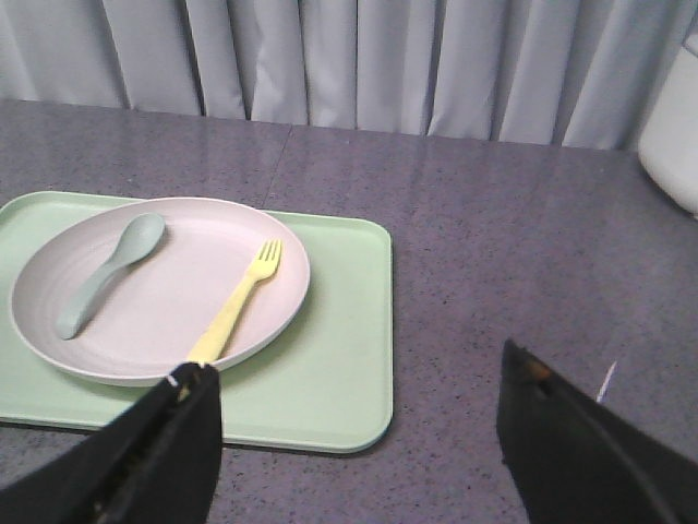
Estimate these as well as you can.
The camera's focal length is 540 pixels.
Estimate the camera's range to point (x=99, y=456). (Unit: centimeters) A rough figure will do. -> 8 cm.
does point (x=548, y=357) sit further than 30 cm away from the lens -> Yep.
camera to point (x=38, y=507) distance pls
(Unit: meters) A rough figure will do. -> 0.06 m.
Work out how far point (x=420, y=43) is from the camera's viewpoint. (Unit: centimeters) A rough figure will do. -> 67 cm.
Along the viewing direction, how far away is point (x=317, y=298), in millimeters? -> 456 mm.
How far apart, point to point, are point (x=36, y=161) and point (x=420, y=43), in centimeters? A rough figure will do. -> 48 cm.
